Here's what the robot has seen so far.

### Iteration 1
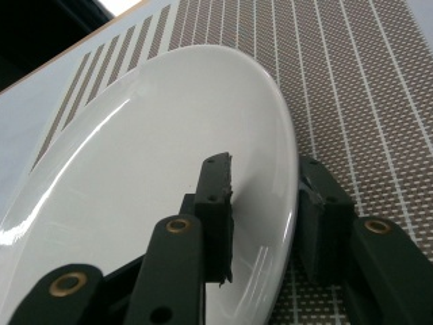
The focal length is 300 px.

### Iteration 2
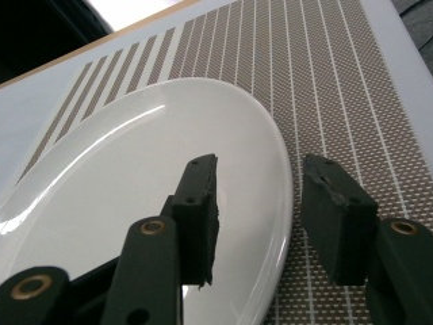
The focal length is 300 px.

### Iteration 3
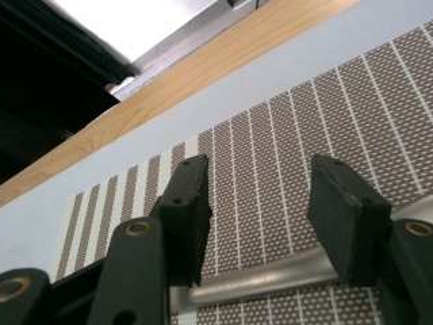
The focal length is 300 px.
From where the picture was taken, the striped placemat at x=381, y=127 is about 11.6cm away.
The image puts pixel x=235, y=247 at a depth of 13.6cm.
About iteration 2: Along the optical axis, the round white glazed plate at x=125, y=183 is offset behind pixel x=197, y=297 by 7.6cm.
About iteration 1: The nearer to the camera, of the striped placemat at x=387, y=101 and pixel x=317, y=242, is pixel x=317, y=242.
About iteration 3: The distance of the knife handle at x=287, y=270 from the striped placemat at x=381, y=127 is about 6.9cm.
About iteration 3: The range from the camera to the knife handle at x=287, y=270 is 11.2cm.
